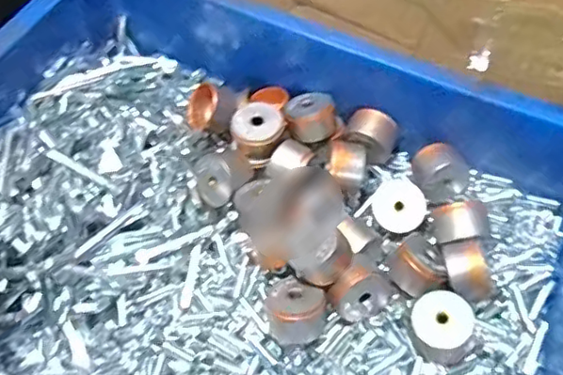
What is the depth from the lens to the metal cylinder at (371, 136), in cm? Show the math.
Opposite edges: (353, 112), (391, 154)
Physical size parallel to the image plane: about 4.1 cm
Size in pixels = sqrt((391 - 353)^2 + (154 - 112)^2) = 57 px
Focal length: about 590 px
Depth = focal length * physical size / size in pixels = 590 * 4.1 / 57 = 42.4 cm
